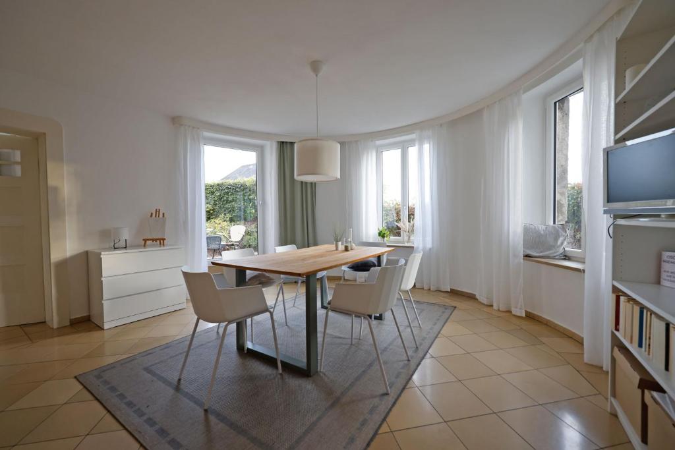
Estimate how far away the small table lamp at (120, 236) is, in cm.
331.2
